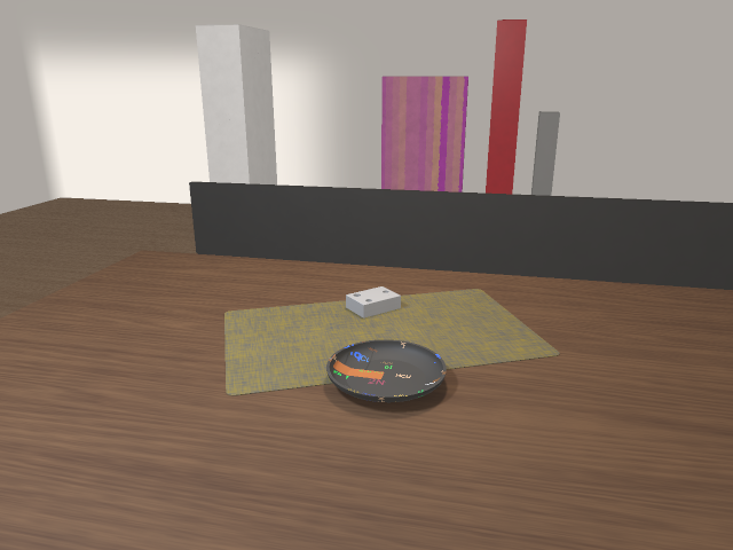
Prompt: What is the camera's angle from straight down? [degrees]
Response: 71

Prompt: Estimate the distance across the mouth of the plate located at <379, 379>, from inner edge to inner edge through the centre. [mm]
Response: 153

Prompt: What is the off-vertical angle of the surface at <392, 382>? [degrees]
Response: 90

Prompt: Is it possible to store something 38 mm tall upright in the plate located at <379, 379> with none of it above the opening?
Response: nope

